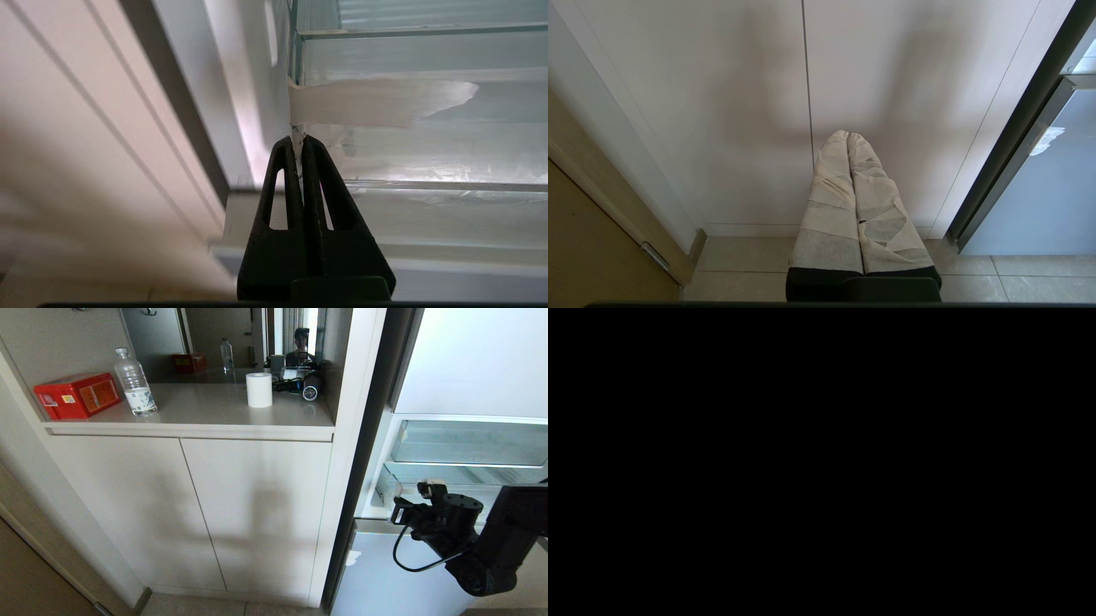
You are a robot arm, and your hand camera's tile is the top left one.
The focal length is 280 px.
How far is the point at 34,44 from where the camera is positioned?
0.188m

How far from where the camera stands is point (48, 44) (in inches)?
7.39

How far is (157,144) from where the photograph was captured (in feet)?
0.865

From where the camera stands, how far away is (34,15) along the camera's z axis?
0.573ft

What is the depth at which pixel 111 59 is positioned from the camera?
19.5 cm
